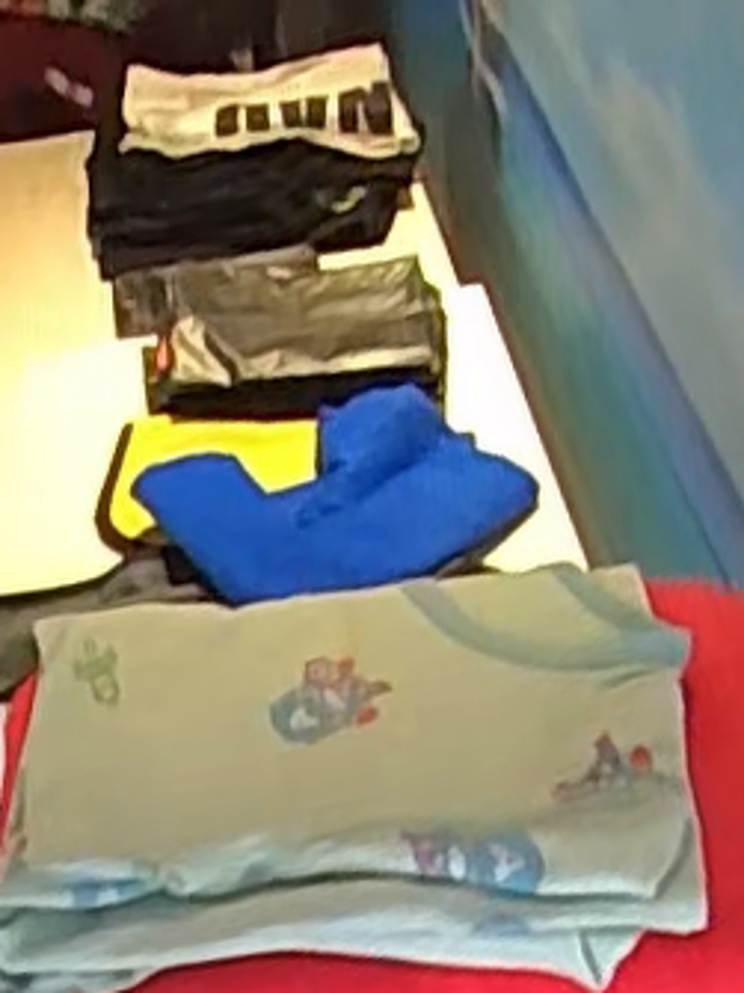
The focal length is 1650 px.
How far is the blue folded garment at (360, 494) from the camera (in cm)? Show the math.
Edge pixels: (196, 577), (519, 466)
Real span ≈ 17.1 cm
Span in the image = √((519 − 196)² + (577 − 466)²) = 342 px
Depth = focal length × real span / span in the image = 1650 × 17.1 / 342 = 82.5 cm
